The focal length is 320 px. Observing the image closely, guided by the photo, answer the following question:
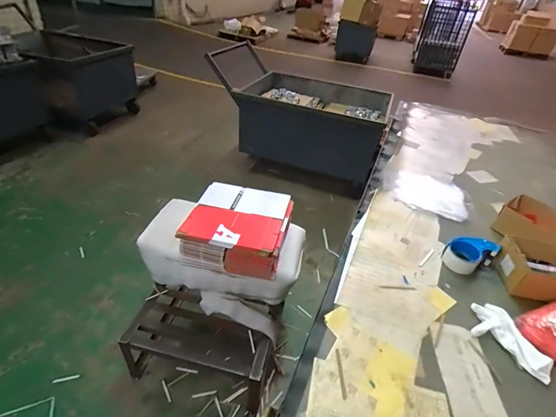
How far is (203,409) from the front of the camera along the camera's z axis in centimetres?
126.2

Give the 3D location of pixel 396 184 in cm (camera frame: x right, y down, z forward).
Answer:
(42.8, -8.5, 116.6)

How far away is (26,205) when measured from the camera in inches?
87.92

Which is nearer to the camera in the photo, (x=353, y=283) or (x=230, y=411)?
(x=353, y=283)

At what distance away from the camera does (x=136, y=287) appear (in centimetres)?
167.4

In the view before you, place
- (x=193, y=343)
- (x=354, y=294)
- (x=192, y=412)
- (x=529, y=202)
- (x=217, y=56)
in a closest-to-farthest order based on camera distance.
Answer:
(x=354, y=294), (x=529, y=202), (x=192, y=412), (x=193, y=343), (x=217, y=56)

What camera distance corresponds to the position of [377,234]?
3.174ft

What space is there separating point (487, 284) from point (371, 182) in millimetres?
482

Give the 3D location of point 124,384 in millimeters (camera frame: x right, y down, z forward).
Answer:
(-633, 728, 1335)

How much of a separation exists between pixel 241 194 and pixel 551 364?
3.300 ft

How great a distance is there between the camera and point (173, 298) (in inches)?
60.89

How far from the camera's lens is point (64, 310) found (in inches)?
60.67

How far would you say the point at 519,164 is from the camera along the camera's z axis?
142.7 centimetres

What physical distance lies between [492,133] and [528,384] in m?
1.427

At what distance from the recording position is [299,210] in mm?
2236

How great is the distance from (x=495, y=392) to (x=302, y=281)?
1.182 meters

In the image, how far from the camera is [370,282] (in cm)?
83.1

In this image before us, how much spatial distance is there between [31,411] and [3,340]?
1.285ft

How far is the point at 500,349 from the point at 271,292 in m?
0.724

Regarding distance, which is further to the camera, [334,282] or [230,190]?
[230,190]

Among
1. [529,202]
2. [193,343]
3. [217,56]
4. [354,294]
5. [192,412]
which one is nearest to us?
[354,294]

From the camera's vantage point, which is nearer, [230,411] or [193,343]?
[230,411]

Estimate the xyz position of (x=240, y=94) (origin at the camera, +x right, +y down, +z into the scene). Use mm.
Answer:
(-259, -789, 2244)
